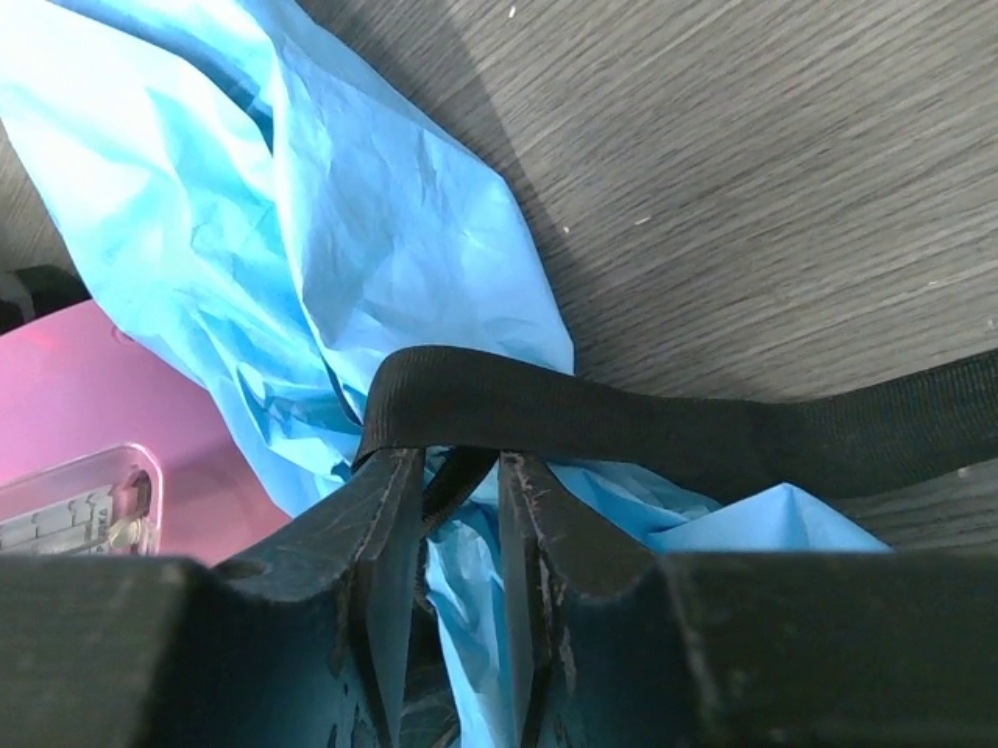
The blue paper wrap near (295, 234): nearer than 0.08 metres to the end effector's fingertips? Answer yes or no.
Yes
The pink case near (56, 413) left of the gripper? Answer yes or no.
Yes
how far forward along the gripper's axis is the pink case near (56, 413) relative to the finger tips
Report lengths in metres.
0.049 metres
